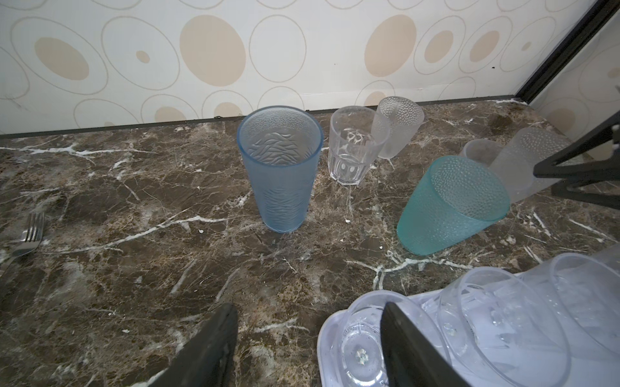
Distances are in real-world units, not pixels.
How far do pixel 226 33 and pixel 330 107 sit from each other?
9.67 inches

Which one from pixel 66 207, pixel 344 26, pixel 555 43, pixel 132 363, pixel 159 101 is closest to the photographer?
pixel 132 363

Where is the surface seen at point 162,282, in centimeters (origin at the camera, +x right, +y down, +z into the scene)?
(-17.5, 9.9, 26.1)

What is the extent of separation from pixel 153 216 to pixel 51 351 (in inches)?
6.02

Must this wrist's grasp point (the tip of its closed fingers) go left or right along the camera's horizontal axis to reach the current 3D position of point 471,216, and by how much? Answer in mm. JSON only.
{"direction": "right", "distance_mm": 153}

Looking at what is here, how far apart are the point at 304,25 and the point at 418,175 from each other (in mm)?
315

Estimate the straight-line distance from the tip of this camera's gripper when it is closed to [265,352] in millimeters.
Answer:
178

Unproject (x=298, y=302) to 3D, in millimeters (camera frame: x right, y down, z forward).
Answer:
(-11, 121, 258)

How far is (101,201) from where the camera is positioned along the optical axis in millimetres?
314

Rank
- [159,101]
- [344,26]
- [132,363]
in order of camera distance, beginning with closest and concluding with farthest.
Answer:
1. [132,363]
2. [344,26]
3. [159,101]

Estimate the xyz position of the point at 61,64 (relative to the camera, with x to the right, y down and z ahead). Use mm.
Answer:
(-388, -190, 342)

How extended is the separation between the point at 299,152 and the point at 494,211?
206mm

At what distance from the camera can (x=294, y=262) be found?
284 mm

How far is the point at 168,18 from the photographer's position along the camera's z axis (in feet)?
1.084

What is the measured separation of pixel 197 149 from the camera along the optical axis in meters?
0.381

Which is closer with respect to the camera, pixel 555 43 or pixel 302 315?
pixel 302 315

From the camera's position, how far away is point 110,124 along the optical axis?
425mm

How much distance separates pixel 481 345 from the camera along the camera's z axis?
9.34 inches

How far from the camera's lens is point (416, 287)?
27.7 centimetres

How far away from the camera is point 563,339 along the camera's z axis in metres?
0.169

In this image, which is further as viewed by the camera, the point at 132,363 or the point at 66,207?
the point at 66,207

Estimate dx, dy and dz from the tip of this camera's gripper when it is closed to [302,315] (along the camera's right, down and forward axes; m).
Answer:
(-0.006, 0.081, 0.157)

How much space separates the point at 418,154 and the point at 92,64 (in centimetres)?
57.5

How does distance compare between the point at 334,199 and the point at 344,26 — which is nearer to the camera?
the point at 334,199

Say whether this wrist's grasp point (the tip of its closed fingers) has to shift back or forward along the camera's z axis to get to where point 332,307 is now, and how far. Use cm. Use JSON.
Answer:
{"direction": "forward", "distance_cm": 16.4}

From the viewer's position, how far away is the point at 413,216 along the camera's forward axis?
261 millimetres

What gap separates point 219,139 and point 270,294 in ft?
0.899
